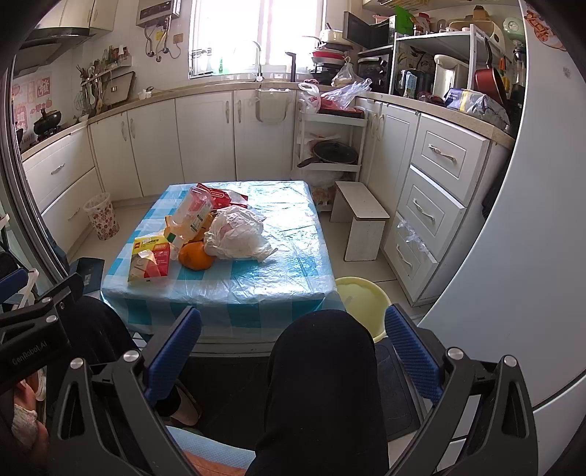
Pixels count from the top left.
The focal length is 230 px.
Q: If I'm looking through this camera, how far away is point (296, 193)?
A: 0.678 m
Q: Give the pixel coordinates of the white stool.
A: (361, 223)
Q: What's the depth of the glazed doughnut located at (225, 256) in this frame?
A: glazed doughnut not visible
Q: How far away from the viewer does the red wrapper located at (223, 196) sit?
A: 0.498 m
Q: Please tell me whether point (169, 142) or the blue checked cloth located at (286, 278) is farther from the camera.
A: point (169, 142)
Q: How far away from the viewer does point (339, 160) sit?
A: 1.180 m
Q: Could you estimate how far the flowered waste basket located at (102, 216) is from the camera?
A: 0.986 m
